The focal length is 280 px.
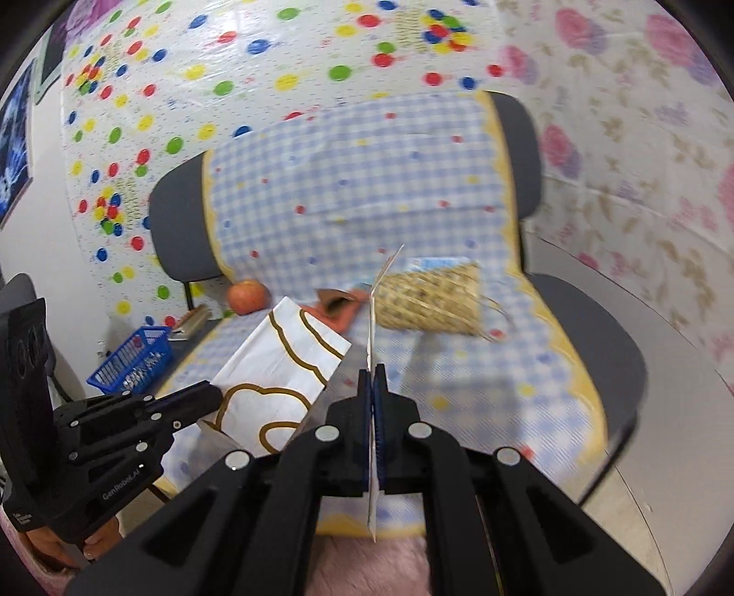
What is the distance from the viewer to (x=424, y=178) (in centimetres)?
44.1

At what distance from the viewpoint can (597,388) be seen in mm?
208

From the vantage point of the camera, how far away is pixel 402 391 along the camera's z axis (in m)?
0.28

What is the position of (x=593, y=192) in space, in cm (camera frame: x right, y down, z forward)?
(50.0, -25.6, 43.1)

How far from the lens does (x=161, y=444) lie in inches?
4.05

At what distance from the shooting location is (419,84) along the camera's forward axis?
1.660ft

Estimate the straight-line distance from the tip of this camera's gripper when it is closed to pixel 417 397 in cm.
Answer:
15.6

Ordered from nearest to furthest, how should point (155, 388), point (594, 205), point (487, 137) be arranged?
point (155, 388) < point (487, 137) < point (594, 205)

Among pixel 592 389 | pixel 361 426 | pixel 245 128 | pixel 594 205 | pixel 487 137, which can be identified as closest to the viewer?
pixel 361 426

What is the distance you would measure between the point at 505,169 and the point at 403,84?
33.5 centimetres

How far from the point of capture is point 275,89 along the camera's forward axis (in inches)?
18.59

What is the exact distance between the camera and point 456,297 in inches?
11.86

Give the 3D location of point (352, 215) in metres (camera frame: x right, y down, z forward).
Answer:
(-0.024, -0.164, 0.475)

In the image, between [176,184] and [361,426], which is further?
[176,184]

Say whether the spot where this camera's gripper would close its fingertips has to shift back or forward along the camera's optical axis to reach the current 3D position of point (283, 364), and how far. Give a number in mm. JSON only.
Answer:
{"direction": "forward", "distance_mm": 65}

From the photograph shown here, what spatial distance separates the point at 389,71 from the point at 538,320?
24.19 inches

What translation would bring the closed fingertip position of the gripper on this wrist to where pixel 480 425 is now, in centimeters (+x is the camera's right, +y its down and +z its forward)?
(10.2, 6.8, 9.5)

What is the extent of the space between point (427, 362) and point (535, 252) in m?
0.66

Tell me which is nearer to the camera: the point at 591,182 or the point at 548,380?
the point at 548,380

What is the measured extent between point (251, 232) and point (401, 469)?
20.38 inches

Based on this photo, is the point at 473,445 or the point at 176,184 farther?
the point at 176,184

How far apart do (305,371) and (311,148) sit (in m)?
0.41

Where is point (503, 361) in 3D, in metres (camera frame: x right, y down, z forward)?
(0.153, 0.059, 0.285)

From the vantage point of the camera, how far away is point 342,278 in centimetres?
53.5

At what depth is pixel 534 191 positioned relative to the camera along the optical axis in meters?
0.41

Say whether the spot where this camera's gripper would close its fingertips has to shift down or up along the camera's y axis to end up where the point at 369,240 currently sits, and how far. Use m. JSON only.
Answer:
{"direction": "up", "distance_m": 0.160}

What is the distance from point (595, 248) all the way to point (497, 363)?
0.47 metres
